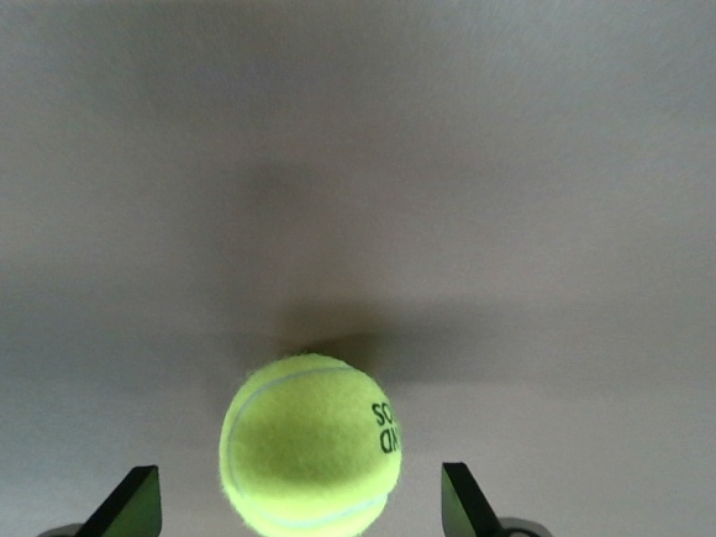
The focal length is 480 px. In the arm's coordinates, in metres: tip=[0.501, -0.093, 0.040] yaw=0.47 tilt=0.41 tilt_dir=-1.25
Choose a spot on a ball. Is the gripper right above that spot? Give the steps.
Ball: pixel (311, 451)
Where the gripper would land: (301, 472)
Gap right in the picture ≈ 0.004 m
Gap up in the picture ≈ 0.017 m
Picture right, in the arm's axes = (cos(yaw), sin(yaw)) = (cos(0.47), sin(0.47)) = (0.892, 0.453)
Picture up, in the arm's axes = (-sin(yaw), cos(yaw)) = (-0.453, 0.892)
Move = gap right × picture right + gap up × picture up = 0.004 × (0.892, 0.453) + 0.017 × (-0.453, 0.892) = (-0.004, 0.017) m
Goal = tip + move = (0.501, -0.093) + (-0.004, 0.017) = (0.497, -0.076) m
Length of the move = √((-0.004)² + 0.017²) = 0.017 m
Lined up (within 0.02 m)? 0.017 < 0.02, so yes
